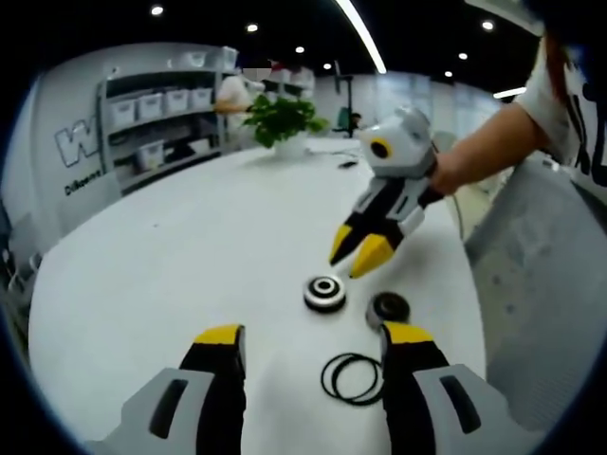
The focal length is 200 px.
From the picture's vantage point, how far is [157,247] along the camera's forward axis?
11.24 inches

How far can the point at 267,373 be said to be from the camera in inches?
5.12

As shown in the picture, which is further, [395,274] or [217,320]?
[395,274]

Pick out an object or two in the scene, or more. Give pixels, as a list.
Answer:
- rings (353, 377)

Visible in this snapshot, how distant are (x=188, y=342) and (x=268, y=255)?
0.505ft

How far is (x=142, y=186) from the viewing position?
1.69 meters

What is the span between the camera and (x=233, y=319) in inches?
6.94

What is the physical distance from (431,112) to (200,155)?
4.94 metres

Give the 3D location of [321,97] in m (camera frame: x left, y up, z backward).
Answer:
(-0.305, 3.622, -4.464)

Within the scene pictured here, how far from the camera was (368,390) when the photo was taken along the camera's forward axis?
114 millimetres

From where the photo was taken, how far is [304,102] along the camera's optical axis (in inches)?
28.67

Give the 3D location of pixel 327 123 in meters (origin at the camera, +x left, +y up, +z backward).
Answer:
(-0.077, 0.464, -0.760)

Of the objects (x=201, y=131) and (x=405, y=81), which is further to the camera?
(x=405, y=81)

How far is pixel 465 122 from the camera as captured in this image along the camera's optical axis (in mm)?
3176

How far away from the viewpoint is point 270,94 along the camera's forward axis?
2786 mm

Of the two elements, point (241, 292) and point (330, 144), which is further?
point (330, 144)

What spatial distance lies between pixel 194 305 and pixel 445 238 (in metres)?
0.38

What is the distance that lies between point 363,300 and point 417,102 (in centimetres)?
539.3
